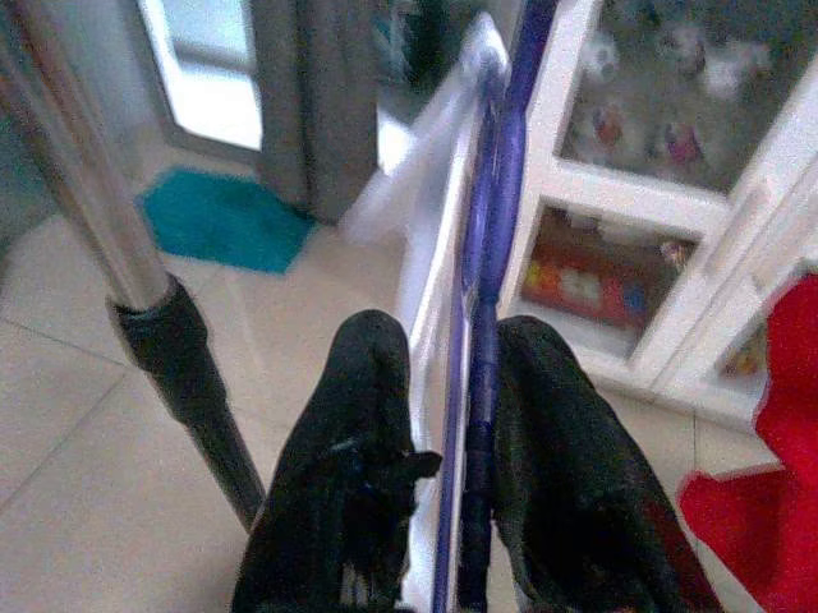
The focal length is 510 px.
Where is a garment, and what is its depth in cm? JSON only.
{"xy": [589, 507], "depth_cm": 5.9}
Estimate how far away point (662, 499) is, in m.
0.060
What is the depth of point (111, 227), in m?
0.142
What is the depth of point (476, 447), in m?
0.074
